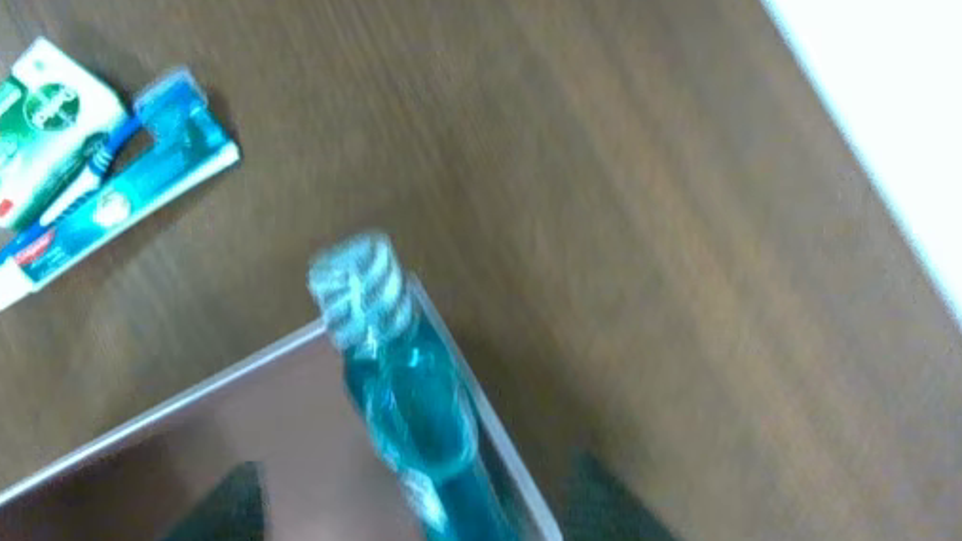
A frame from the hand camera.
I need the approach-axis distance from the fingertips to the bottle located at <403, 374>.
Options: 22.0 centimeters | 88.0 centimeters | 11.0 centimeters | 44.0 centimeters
11.0 centimeters
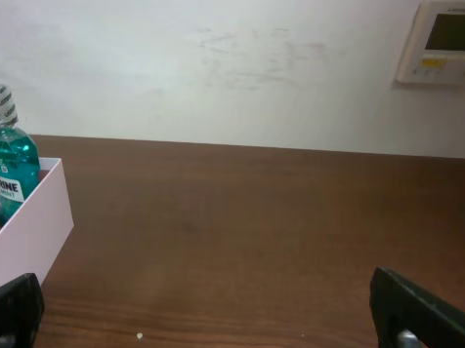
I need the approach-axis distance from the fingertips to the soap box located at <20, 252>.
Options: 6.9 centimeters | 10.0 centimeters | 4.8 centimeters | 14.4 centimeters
14.4 centimeters
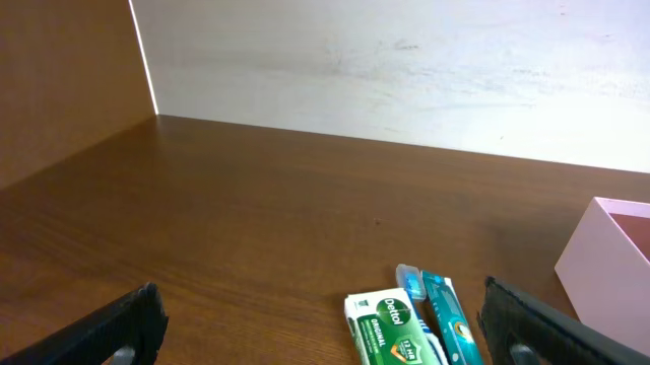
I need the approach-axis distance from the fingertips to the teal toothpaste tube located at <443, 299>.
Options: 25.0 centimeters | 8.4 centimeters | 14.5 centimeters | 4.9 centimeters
14.5 centimeters
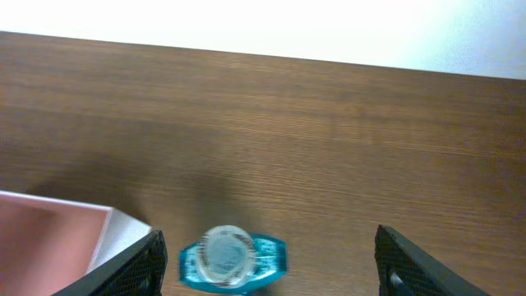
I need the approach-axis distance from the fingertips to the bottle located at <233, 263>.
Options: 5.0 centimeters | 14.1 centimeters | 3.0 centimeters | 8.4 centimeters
3.0 centimeters
